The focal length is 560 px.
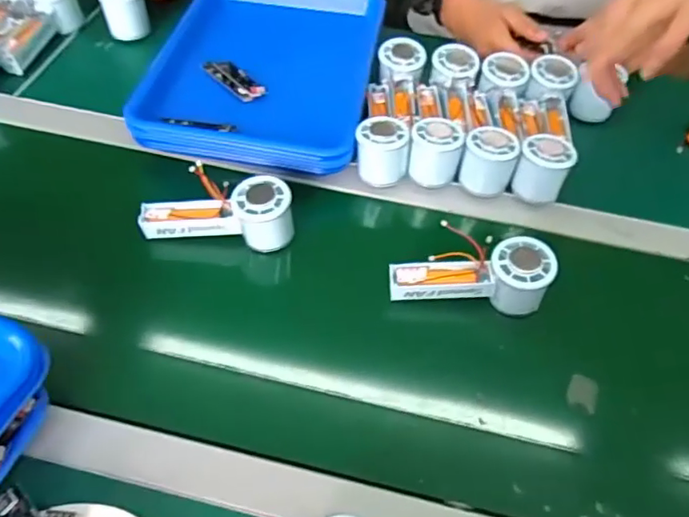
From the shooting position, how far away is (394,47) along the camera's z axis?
0.69 m

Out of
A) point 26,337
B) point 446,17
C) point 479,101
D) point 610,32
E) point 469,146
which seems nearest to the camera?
point 26,337

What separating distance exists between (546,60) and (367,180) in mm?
278

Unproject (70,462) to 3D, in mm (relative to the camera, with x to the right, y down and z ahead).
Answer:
(-213, 158, 432)

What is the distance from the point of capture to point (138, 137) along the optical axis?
2.005 feet

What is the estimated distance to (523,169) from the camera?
60.4cm

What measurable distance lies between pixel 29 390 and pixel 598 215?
1.884 feet

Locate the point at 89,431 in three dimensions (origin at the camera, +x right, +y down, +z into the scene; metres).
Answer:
(-0.208, 0.141, 0.453)

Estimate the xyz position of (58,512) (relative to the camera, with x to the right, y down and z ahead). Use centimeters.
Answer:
(-20.4, 18.1, 39.6)

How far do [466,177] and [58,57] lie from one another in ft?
1.88

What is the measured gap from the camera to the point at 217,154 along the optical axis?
0.62 meters

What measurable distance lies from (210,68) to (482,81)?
13.17 inches

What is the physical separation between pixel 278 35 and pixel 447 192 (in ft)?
1.04

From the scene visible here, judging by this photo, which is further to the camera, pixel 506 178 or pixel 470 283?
pixel 506 178

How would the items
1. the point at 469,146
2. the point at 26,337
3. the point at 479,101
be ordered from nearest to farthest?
the point at 26,337, the point at 469,146, the point at 479,101

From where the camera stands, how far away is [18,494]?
40.5 cm

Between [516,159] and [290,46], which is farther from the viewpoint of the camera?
[290,46]

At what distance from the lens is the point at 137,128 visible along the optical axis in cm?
61.0

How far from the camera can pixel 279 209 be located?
0.54m

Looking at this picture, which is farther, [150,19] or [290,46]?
[150,19]

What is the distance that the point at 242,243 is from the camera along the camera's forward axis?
0.59 meters

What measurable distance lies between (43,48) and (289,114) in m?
0.38

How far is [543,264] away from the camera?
1.667ft
